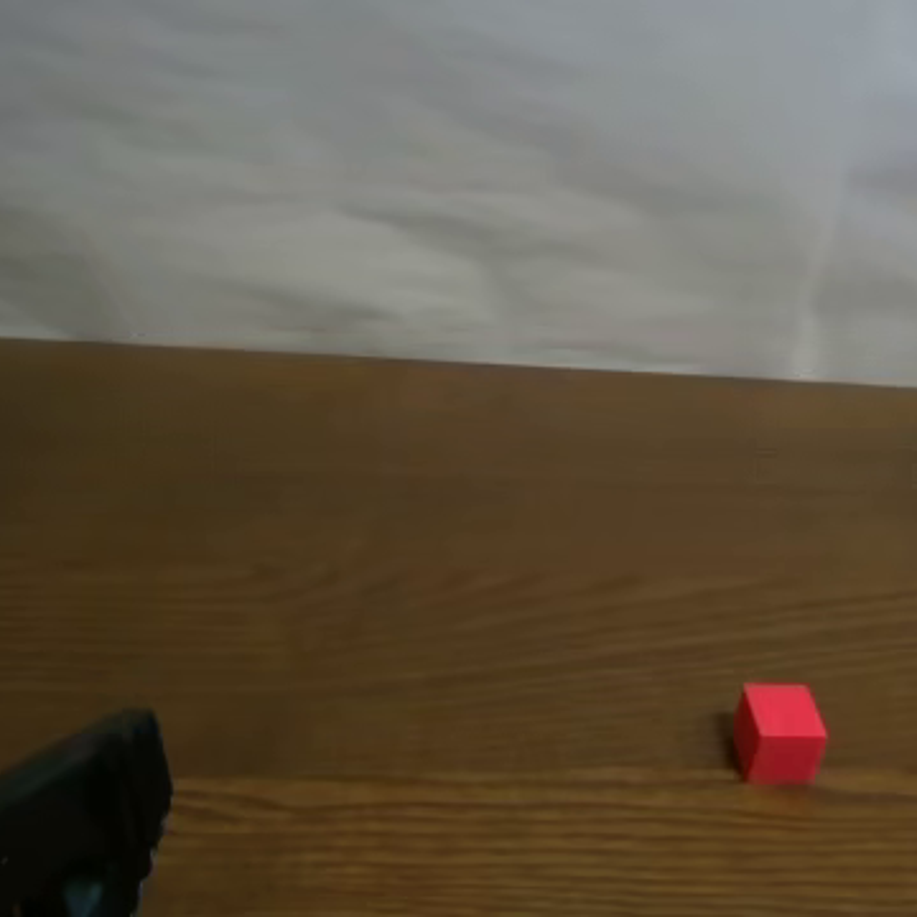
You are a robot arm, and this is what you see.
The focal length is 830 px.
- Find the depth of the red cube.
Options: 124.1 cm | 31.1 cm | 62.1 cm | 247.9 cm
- 31.1 cm
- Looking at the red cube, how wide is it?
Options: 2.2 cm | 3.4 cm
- 3.4 cm
